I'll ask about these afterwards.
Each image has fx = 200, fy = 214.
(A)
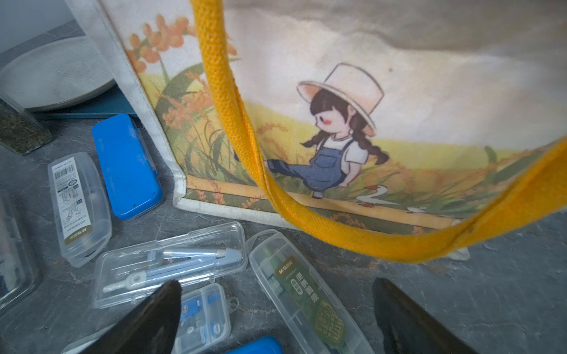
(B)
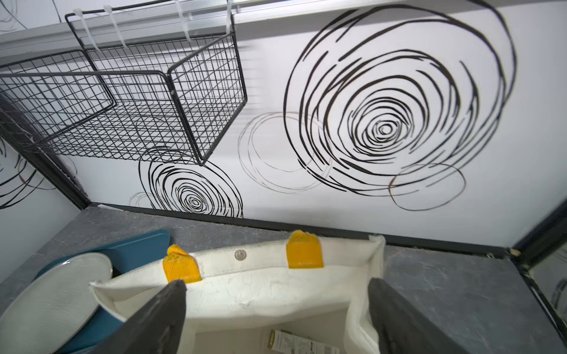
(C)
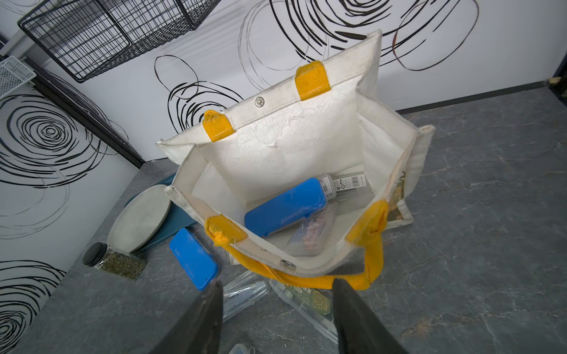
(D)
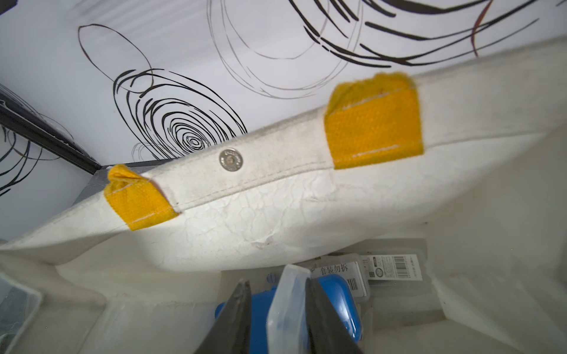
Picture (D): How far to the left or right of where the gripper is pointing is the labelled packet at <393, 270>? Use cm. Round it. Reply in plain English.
12 cm to the right, more or less.

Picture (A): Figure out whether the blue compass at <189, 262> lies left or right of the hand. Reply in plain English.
Looks like left.

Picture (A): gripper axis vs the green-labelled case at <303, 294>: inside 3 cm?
No.

